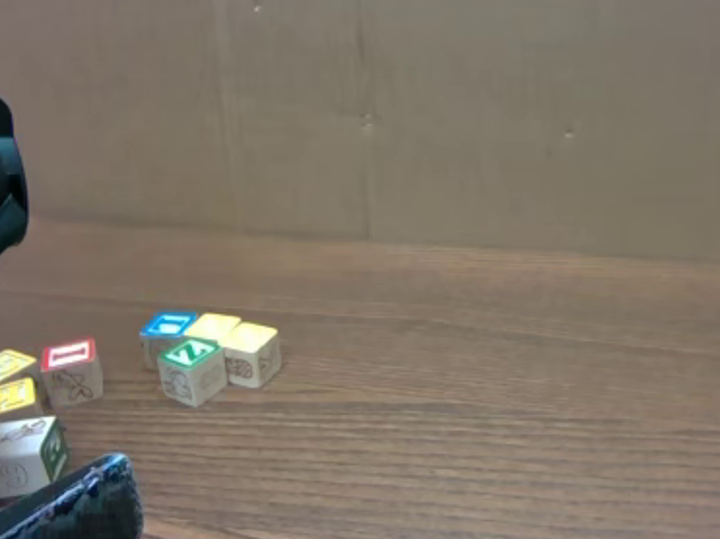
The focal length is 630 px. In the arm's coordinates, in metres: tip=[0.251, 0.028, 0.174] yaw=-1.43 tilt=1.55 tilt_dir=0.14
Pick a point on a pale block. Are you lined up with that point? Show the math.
Pale block: pixel (24, 454)
Spot straight below the gripper: below the image
Gap right in the image ≈ -0.216 m
Gap up in the image ≈ 0.176 m
Image right, in the arm's axes = (cos(yaw), sin(yaw)) = (cos(-1.43), sin(-1.43)) = (0.140, -0.990)
Image up, in the arm's axes = (-sin(yaw), cos(yaw)) = (0.990, 0.140)
Move = gap right × image right + gap up × image up = -0.216 × (0.140, -0.990) + 0.176 × (0.990, 0.140) = (0.144, 0.238) m
Target = tip + move = (0.251, 0.028) + (0.144, 0.238) = (0.395, 0.266) m
Distance to move = √(0.144² + 0.238²) = 0.278 m
Lined up (within 0.02 m)? 0.278 ≥ 0.02, so no
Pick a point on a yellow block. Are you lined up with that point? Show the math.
Yellow block: pixel (10, 396)
Spot straight below the gripper: below the image
Gap right in the image ≈ -0.252 m
Gap up in the image ≈ 0.222 m
Image right, in the arm's axes = (cos(yaw), sin(yaw)) = (cos(-1.43), sin(-1.43)) = (0.140, -0.990)
Image up, in the arm's axes = (-sin(yaw), cos(yaw)) = (0.990, 0.140)
Move = gap right × image right + gap up × image up = -0.252 × (0.140, -0.990) + 0.222 × (0.990, 0.140) = (0.184, 0.281) m
Target = tip + move = (0.251, 0.028) + (0.184, 0.281) = (0.435, 0.309) m
Distance to move = √(0.184² + 0.281²) = 0.336 m
Lined up (within 0.02 m)? 0.336 ≥ 0.02, so no
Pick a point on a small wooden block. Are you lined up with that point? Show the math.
Small wooden block: pixel (193, 361)
Spot straight below the gripper: below the image
Gap right in the image ≈ -0.157 m
Gap up in the image ≈ 0.259 m
Image right, in the arm's axes = (cos(yaw), sin(yaw)) = (cos(-1.43), sin(-1.43)) = (0.140, -0.990)
Image up, in the arm's axes = (-sin(yaw), cos(yaw)) = (0.990, 0.140)
Move = gap right × image right + gap up × image up = -0.157 × (0.140, -0.990) + 0.259 × (0.990, 0.140) = (0.234, 0.192) m
Target = tip + move = (0.251, 0.028) + (0.234, 0.192) = (0.485, 0.220) m
Distance to move = √(0.234² + 0.192²) = 0.303 m
Lined up (within 0.02 m)? 0.303 ≥ 0.02, so no
